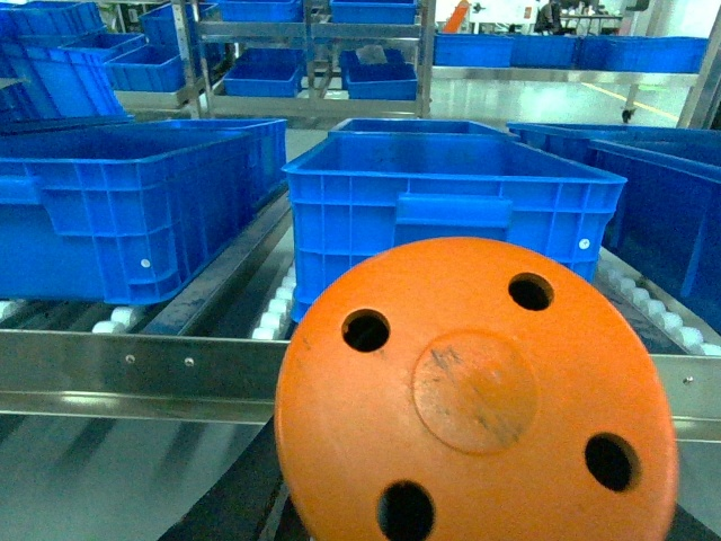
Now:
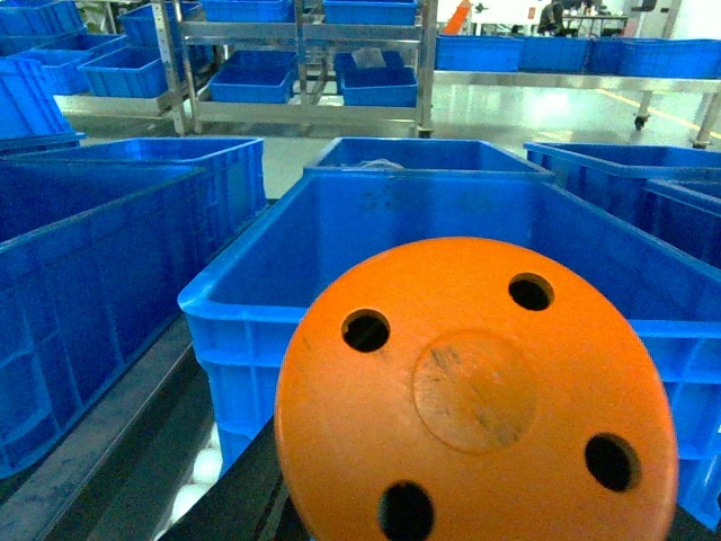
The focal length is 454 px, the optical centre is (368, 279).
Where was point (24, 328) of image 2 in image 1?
[167, 210]
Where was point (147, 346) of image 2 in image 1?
[220, 252]
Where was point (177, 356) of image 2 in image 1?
[247, 251]
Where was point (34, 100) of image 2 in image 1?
[97, 87]
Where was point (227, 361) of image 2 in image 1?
[308, 201]
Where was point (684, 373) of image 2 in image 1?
[555, 205]
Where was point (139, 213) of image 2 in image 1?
[216, 155]
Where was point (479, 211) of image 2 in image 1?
[462, 163]
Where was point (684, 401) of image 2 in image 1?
[559, 225]
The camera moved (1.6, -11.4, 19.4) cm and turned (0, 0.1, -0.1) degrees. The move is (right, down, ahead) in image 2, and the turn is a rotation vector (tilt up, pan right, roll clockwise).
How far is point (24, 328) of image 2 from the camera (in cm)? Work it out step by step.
Match in image 1: (167, 210)
Lens distortion: small
Corrected for the turn = (167, 210) rotated by (0, -0.1, 0.1) degrees = (166, 210)
Shift in x = 166 − 24 = 142 px
Pixels from centre = 166 − 368 = -202 px
Depth = (focal length × move right − pixels from centre × move ahead) / shift = (454 × 1.6 − (-202) × 19.4) / 142 = (726.4 − (-3918.8)) / 142 = 4645.2 / 142 = 32.7 cm
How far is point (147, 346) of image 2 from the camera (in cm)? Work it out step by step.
Match in image 1: (220, 252)
Lens distortion: small
Corrected for the turn = (220, 252) rotated by (0, -0.1, 0.1) degrees = (219, 252)
Shift in y = 252 − 346 = -94 px
Pixels from centre = 252 − 279 = -27 px
Depth = (focal length × move down − pixels from centre × move ahead) / shift = (454 × (-11.4) − (-27) × 19.4) / (-94) = (-5175.6 − (-523.8)) / (-94) = -4651.8 / (-94) = 49.5 cm
